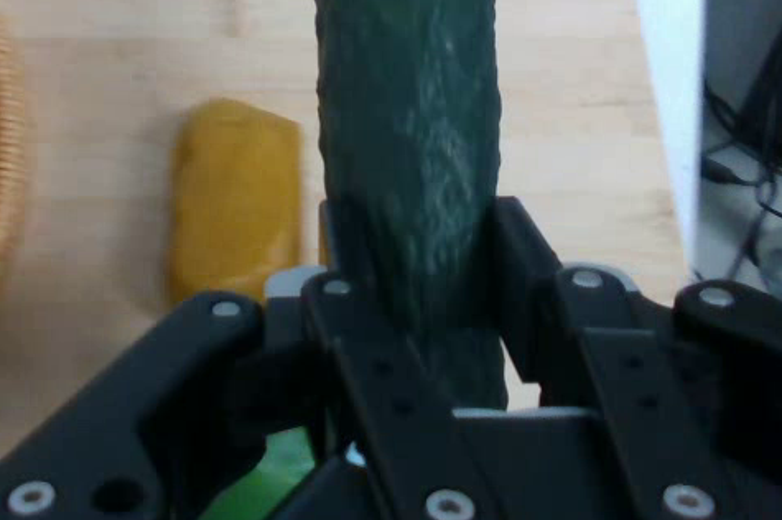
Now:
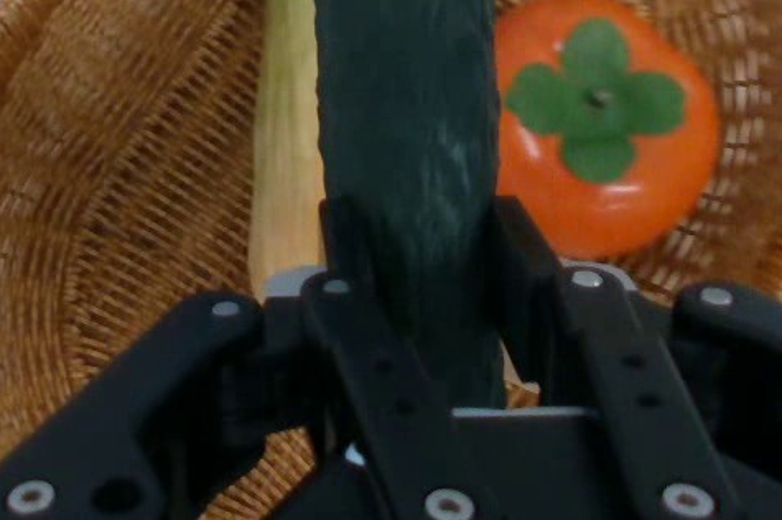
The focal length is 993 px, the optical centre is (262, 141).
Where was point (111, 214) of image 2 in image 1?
out of view
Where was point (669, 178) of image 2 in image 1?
out of view
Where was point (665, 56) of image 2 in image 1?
out of view
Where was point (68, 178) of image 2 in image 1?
out of view
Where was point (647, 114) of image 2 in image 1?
out of view
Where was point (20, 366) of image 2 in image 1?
out of view
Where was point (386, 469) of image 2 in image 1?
on the gripper
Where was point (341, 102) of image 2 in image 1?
moved
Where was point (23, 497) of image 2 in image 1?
on the gripper
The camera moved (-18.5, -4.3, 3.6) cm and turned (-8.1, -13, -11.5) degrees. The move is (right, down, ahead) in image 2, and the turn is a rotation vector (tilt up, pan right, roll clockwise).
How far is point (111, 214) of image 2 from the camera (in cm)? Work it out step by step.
Same point in image 1: out of view, so can't triangulate
Estimated depth ≈ 39.0 cm
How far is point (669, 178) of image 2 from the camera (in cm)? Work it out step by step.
Same point in image 1: out of view, so can't triangulate
Estimated depth ≈ 31.2 cm
